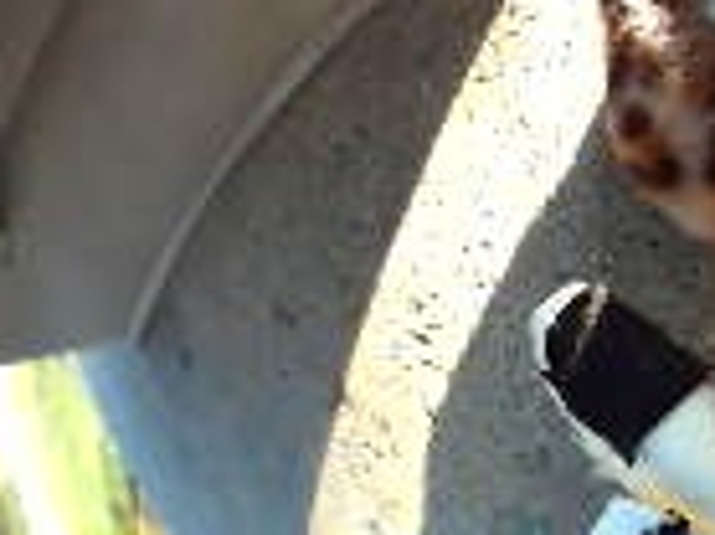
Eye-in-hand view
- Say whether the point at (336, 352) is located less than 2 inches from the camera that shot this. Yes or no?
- no
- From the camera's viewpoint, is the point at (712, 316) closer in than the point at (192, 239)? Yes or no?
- yes
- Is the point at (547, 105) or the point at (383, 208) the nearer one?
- The point at (547, 105) sits closer.
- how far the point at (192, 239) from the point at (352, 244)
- ~3.9 inches
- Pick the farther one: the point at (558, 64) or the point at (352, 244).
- Looks like the point at (352, 244).
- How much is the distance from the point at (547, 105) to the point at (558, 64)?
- Around 0.5 inches, point to point.
